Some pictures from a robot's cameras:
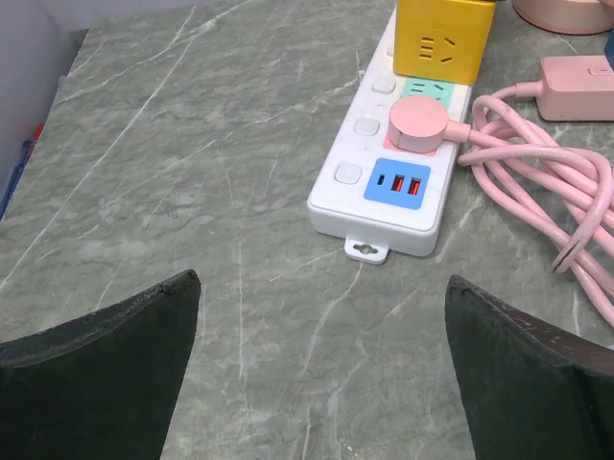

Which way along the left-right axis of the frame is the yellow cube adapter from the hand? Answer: right
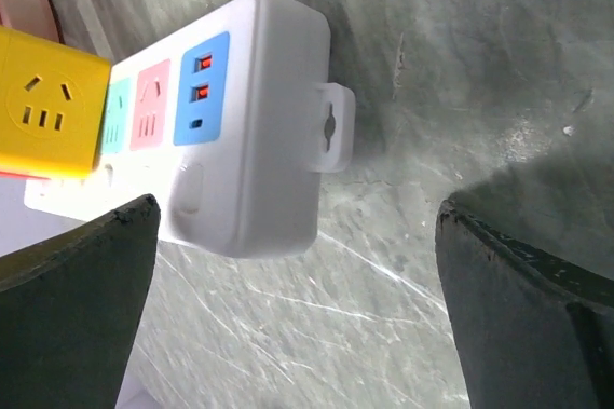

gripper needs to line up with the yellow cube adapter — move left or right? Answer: left
